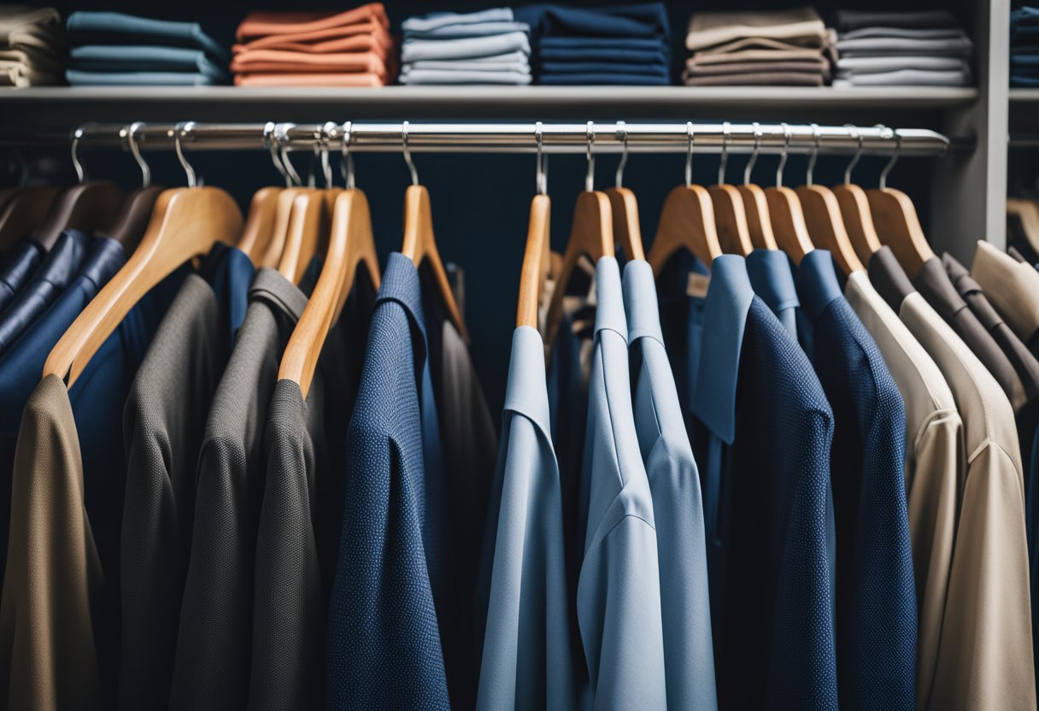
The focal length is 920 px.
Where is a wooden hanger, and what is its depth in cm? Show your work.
Position in the image: (149, 267)
Opposite edges: (44, 376), (217, 189)
Size in the image = √((217 − 44)² + (376 − 189)²) = 255 px
Real size ≈ 29.2 cm
Distance = focal length × real size / size in the image = 920 × 29.2 / 255 = 105.3 cm
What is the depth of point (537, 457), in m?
0.91
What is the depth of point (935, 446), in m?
0.94
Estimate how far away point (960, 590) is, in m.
0.94
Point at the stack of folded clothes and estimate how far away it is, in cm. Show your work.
Position in the image: (140, 52)
Opposite edges: (70, 44), (225, 61)
Size in the image = √((225 − 70)² + (61 − 44)²) = 156 px
Real size ≈ 22.6 cm
Distance = focal length × real size / size in the image = 920 × 22.6 / 156 = 133.3 cm
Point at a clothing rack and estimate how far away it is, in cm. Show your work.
Position in the image: (516, 136)
Opposite edges: (0, 136), (946, 143)
Size in the image = √((946 − 0)² + (143 − 136)²) = 946 px
Real size ≈ 121.1 cm
Distance = focal length × real size / size in the image = 920 × 121.1 / 946 = 117.8 cm
